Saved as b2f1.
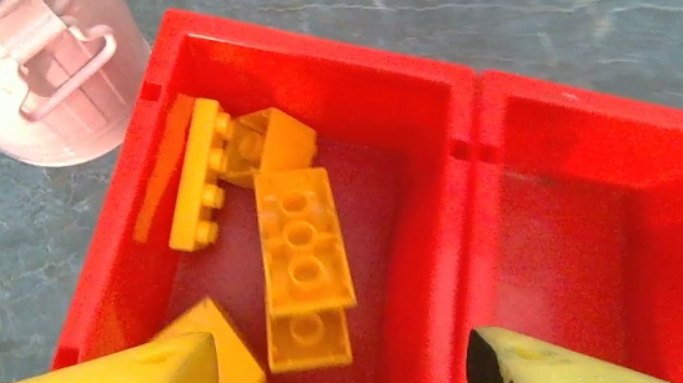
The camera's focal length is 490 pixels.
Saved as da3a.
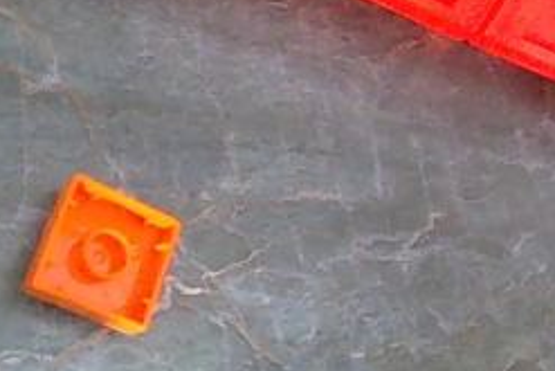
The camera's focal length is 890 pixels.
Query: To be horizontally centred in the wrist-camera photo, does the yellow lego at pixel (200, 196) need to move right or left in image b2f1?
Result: right
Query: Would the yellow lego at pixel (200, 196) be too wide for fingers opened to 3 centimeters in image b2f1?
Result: no
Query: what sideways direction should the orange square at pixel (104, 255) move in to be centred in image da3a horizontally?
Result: right
